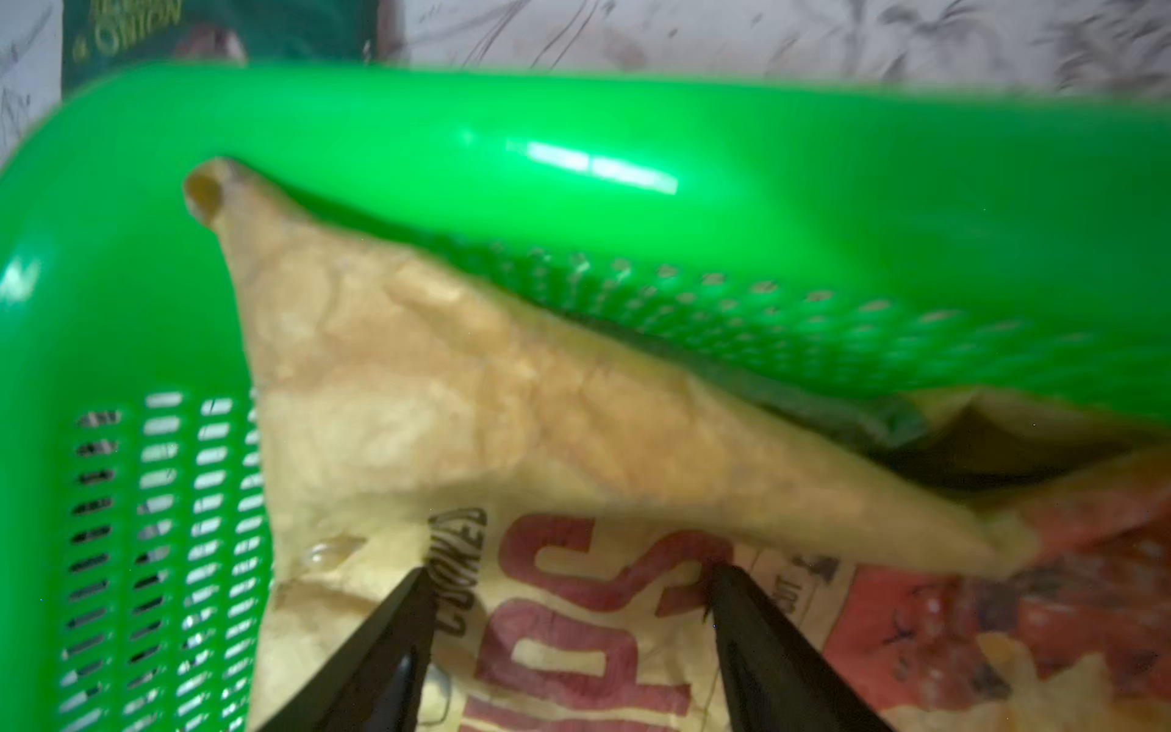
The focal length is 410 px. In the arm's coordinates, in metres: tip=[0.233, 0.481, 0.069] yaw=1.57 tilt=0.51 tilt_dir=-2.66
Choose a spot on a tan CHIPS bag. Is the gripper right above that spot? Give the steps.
Tan CHIPS bag: pixel (571, 633)
Spot straight below the gripper: (577, 593)
Error right in the picture ≈ 0.002 m
Error up in the picture ≈ 0.001 m
Picture right, in the arm's axes = (cos(yaw), sin(yaw)) = (cos(1.57), sin(1.57)) = (0.001, 1.000)
Picture up, in the arm's axes = (-sin(yaw), cos(yaw)) = (-1.000, 0.001)
Move = error right × picture right + error up × picture up = 0.002 × (0.001, 1.000) + 0.001 × (-1.000, 0.001) = (-0.001, 0.002) m
Target = tip + move = (0.233, 0.481) + (-0.001, 0.002) = (0.232, 0.483) m
Distance to move = √((-0.001)² + 0.002²) = 0.002 m
Lined up (within 0.02 m)? 0.002 < 0.02, so yes
